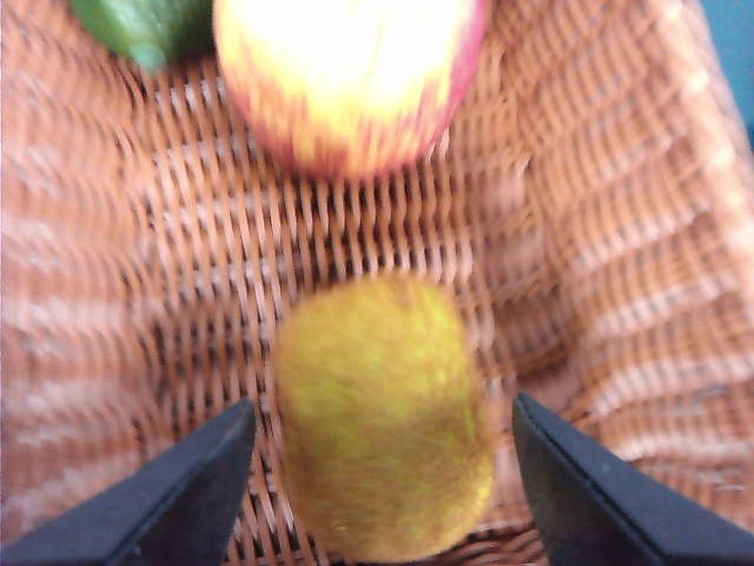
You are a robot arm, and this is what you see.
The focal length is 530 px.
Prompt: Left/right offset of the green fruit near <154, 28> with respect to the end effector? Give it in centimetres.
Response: For the green fruit near <154, 28>: 6.6 centimeters left.

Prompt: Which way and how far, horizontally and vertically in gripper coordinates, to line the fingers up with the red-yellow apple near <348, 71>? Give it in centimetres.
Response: Go 0.9 centimeters left and 7.3 centimeters up.

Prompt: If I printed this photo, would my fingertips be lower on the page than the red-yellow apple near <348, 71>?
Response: Yes.

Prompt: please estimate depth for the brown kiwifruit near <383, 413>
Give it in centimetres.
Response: Its depth is about 11.9 centimeters.

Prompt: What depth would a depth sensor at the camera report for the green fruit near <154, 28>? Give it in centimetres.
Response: It's about 15.2 centimeters away.

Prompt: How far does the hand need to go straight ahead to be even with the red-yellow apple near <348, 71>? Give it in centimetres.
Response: The red-yellow apple near <348, 71>: 2.5 centimeters.

